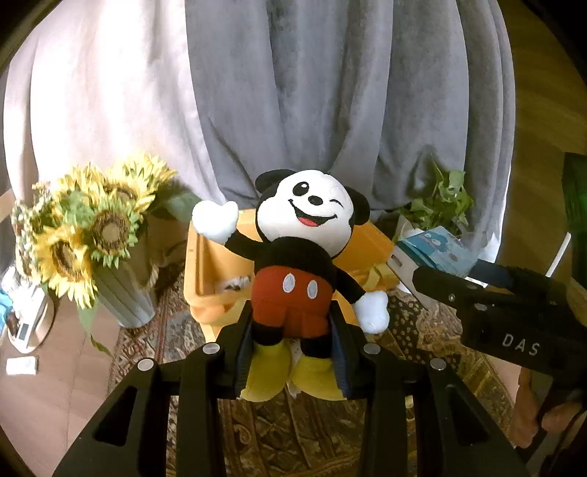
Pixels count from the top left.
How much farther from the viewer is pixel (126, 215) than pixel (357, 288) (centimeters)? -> 6.2 cm
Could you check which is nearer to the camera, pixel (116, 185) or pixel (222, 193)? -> Pixel (116, 185)
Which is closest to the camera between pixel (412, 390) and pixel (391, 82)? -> Pixel (412, 390)
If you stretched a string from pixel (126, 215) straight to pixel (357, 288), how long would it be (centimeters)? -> 22.5 cm
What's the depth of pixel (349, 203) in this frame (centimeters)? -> 13.4 cm
